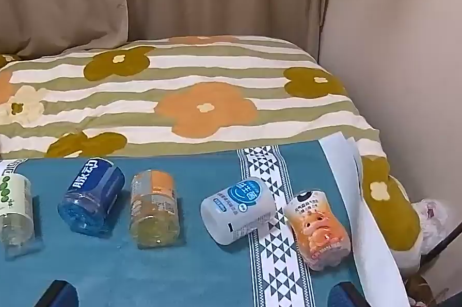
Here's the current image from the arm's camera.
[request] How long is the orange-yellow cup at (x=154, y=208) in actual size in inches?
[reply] 3.8 in
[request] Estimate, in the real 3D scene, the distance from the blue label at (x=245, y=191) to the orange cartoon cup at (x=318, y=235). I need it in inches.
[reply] 3.8 in
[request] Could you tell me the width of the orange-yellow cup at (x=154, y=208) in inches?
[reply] 2.2 in
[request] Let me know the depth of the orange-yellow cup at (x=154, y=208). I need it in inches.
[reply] 14.1 in
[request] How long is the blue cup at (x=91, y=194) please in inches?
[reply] 4.0 in
